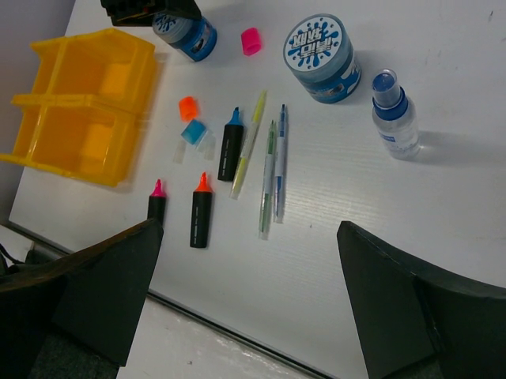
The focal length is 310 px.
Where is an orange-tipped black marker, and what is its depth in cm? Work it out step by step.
Pixel: (202, 195)
Endpoints: (199, 247), (204, 172)
Span in the image = √((204 − 199)² + (247 − 172)²) = 75 px
Actual span ≈ 9.8 cm
Depth = focal length × actual span / span in the image = 310 × 9.8 / 75 = 40.5 cm
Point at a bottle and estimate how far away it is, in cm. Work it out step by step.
Pixel: (394, 114)
Endpoints: (373, 118), (415, 111)
Span in the image = √((415 − 373)² + (118 − 111)²) = 43 px
Actual span ≈ 3.1 cm
Depth = focal length × actual span / span in the image = 310 × 3.1 / 43 = 22.3 cm
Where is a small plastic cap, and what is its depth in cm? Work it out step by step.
Pixel: (250, 37)
Endpoints: (249, 29), (253, 54)
Span in the image = √((253 − 249)² + (54 − 29)²) = 25 px
Actual span ≈ 3.5 cm
Depth = focal length × actual span / span in the image = 310 × 3.5 / 25 = 43.4 cm
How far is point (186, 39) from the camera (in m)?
0.43
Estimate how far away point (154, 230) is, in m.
0.14
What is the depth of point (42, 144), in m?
0.53
